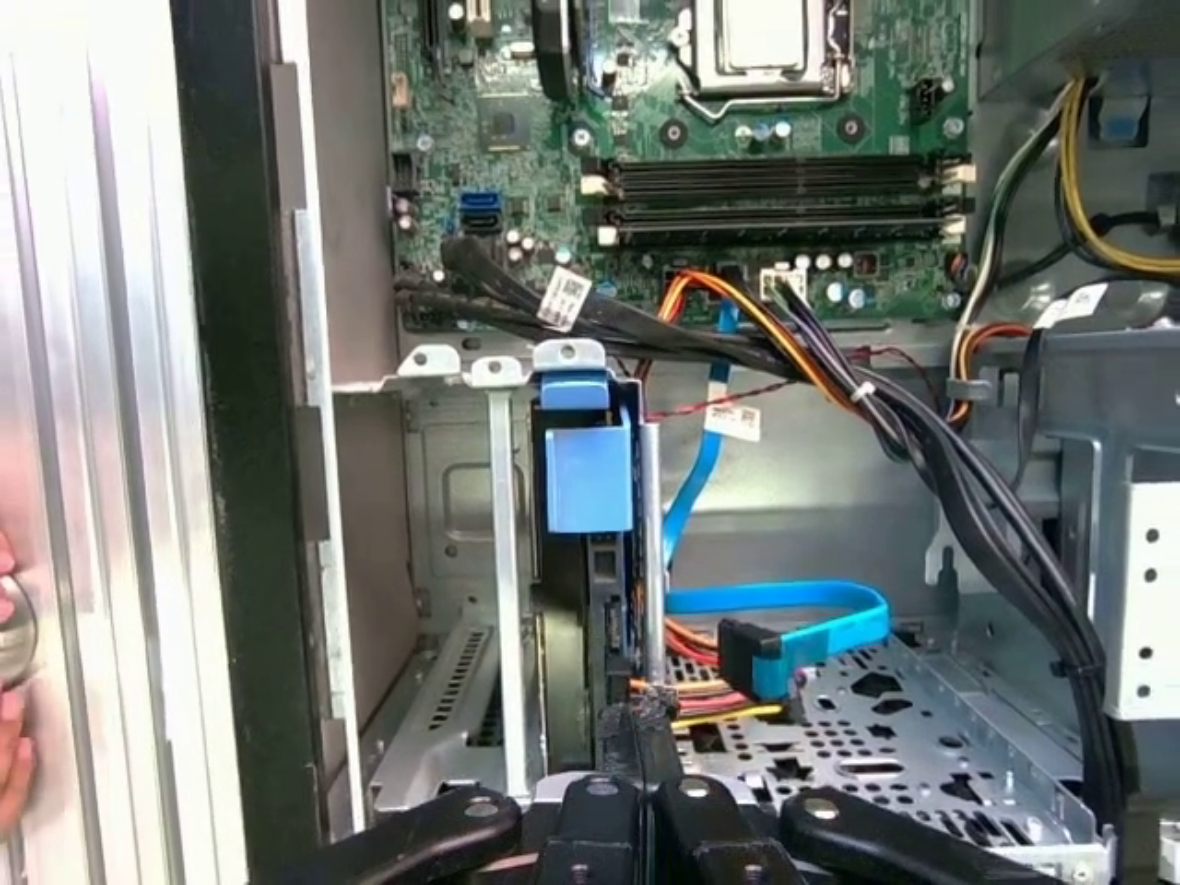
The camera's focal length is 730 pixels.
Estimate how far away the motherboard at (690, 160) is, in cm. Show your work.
Physical span ~ 23.7 cm
Endpoints: (389, 160), (968, 160)
Span in the image = 968 - 389 = 579 px
Distance from the camera = focal length * physical span / span in the image = 730 * 23.7 / 579 = 29.9 cm
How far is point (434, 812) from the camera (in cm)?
10.4
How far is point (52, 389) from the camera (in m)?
0.338
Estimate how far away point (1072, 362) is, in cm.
24.4
